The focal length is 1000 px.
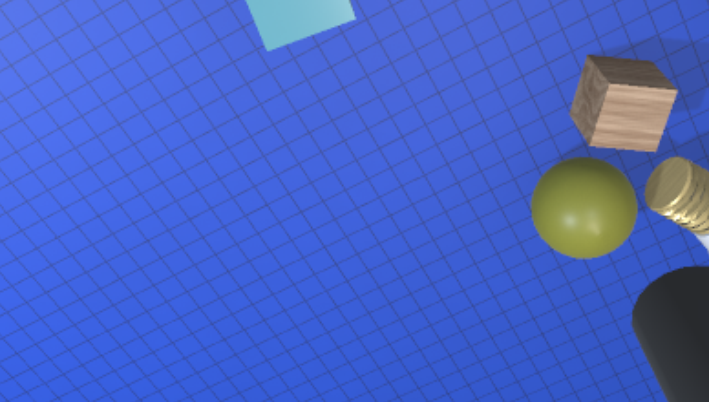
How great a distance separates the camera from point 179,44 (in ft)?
1.28

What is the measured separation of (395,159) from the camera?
431mm

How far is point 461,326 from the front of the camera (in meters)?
0.48

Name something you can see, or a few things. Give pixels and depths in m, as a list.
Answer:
- ball [583,207]: 0.407 m

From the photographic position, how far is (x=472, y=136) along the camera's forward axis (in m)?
0.43

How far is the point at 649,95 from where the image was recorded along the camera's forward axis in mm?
395

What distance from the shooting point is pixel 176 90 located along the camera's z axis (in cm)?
40.2
